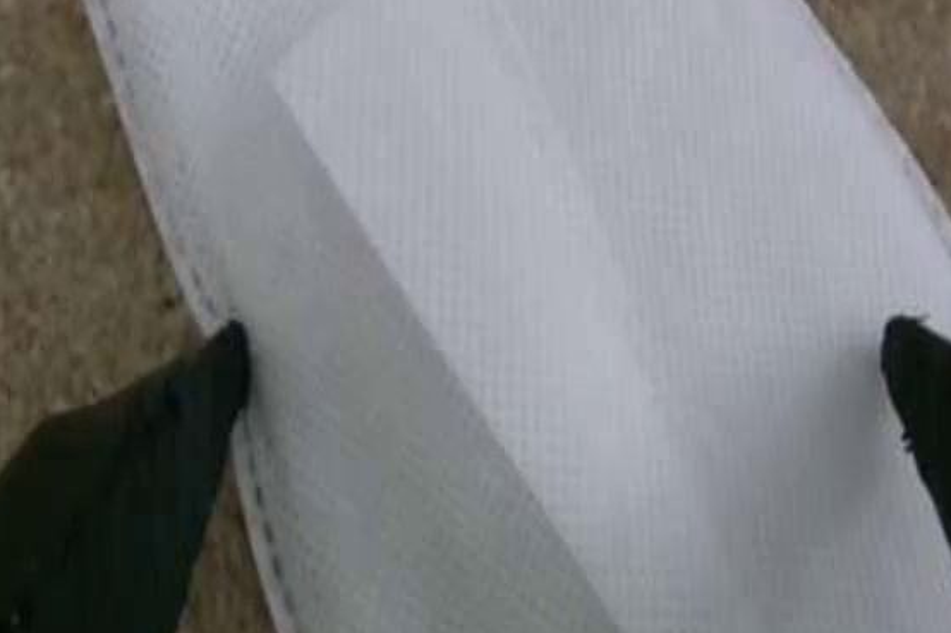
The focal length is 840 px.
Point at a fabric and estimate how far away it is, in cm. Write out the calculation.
Location: (565, 229)
Edges: (248, 417), (936, 203)
Size in pixels = √((936 - 248)² + (417 - 203)²) = 721 px
Actual size ≈ 11.7 cm
Depth = focal length · actual size / size in pixels = 840 · 11.7 / 721 = 13.6 cm
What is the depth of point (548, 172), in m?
0.135
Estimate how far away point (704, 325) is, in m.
0.137
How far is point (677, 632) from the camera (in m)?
0.127
